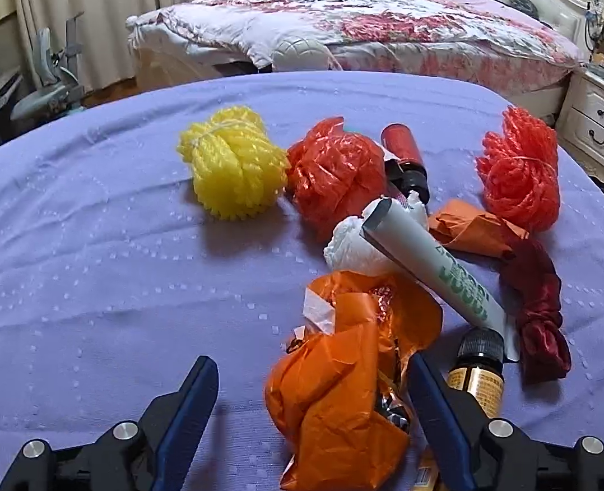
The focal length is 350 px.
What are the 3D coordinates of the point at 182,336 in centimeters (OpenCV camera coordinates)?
(-5.3, 3.9, 14.1)

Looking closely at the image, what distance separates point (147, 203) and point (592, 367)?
0.27 metres

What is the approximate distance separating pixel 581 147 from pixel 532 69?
0.69 metres

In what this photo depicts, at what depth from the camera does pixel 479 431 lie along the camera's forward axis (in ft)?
0.22

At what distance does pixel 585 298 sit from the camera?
0.14m

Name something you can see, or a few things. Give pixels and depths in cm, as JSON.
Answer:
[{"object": "white tube", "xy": [436, 262], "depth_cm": 11.6}, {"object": "crumpled orange wrapper", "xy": [341, 403], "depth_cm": 8.4}, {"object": "bed", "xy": [363, 27], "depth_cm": 60.9}]

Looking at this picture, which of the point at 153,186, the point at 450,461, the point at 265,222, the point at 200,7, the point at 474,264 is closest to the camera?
the point at 450,461

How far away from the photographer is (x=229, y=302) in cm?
15.3

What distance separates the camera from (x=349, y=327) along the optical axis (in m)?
0.10

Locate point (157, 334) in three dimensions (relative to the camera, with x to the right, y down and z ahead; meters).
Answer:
(-0.066, 0.039, 0.142)

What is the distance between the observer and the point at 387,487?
9.6cm

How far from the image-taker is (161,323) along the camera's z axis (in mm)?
145

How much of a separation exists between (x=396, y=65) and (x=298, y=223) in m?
0.63

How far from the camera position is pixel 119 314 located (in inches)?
5.86

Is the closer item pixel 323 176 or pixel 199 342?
pixel 199 342

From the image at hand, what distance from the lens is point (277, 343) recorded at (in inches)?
5.44

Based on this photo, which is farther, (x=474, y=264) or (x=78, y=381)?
(x=474, y=264)

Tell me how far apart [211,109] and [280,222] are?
184 mm
